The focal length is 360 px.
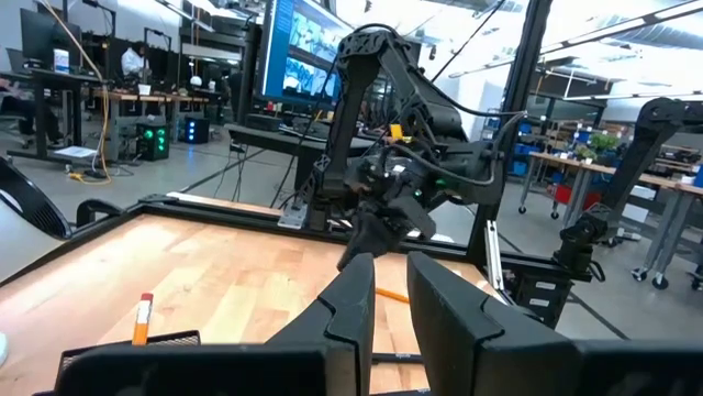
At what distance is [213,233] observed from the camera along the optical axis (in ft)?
2.312

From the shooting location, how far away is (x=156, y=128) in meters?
4.381

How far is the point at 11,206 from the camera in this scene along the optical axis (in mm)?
273

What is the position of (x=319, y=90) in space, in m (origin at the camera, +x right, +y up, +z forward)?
(-0.156, 0.490, 1.572)

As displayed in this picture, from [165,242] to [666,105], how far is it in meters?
0.966

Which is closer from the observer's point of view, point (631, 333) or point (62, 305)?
point (62, 305)

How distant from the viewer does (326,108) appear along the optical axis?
1656mm

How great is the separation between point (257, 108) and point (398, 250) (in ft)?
2.917

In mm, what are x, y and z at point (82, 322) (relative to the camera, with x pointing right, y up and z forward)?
(-308, -137, 399)

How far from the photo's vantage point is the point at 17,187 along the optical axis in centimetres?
32.3

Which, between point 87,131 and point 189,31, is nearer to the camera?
point 87,131

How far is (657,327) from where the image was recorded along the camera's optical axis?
2.499 meters

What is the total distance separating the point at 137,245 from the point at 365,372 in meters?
0.647

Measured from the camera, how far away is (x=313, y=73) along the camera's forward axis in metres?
1.507

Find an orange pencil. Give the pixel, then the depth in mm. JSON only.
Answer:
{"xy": [144, 316], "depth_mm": 227}

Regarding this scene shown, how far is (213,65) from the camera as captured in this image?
510.4cm

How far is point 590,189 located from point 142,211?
4.211 meters

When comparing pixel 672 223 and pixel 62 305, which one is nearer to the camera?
pixel 62 305
